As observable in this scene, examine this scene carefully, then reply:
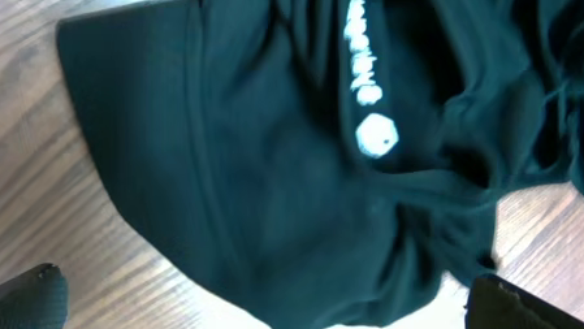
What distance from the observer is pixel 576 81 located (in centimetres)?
24.9

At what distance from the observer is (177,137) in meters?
0.187

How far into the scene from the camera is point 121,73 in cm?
17.9

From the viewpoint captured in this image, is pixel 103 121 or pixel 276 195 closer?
pixel 103 121

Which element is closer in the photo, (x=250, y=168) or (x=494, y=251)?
(x=250, y=168)

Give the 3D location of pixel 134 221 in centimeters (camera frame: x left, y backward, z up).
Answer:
(7.6, -20.2, -2.8)

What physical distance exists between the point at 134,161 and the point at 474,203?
0.165 meters

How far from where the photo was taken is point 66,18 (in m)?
0.183

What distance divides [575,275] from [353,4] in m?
0.330

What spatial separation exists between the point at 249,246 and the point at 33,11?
146 millimetres

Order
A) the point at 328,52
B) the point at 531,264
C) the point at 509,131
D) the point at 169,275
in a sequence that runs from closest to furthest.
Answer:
1. the point at 328,52
2. the point at 509,131
3. the point at 169,275
4. the point at 531,264

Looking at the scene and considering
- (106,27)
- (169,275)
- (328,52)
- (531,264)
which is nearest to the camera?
(106,27)

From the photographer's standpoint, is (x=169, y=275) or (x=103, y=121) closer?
(x=103, y=121)

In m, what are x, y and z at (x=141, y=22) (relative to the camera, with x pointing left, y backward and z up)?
(0.065, -0.175, 0.061)

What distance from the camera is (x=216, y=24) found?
18.7 centimetres

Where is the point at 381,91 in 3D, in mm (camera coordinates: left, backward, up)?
(-43, -205, 35)

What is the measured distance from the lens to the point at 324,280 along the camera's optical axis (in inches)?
8.35

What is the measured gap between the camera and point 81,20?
0.590ft

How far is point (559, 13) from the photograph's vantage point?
0.833 ft

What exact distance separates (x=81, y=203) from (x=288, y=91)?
0.390 feet

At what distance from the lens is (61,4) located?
0.180m

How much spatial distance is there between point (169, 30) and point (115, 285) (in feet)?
0.465
